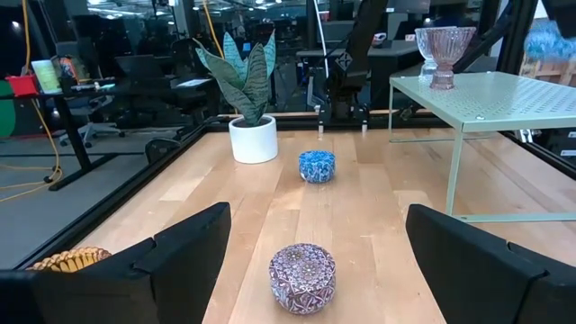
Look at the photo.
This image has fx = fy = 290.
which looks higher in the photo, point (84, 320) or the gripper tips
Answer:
The gripper tips are higher in the photo.
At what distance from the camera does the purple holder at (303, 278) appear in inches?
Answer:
Roughly 10.3 inches.
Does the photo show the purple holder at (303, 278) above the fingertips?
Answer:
No.
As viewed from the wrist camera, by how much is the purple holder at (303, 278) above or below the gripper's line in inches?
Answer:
Shift 5.1 inches down to line up.
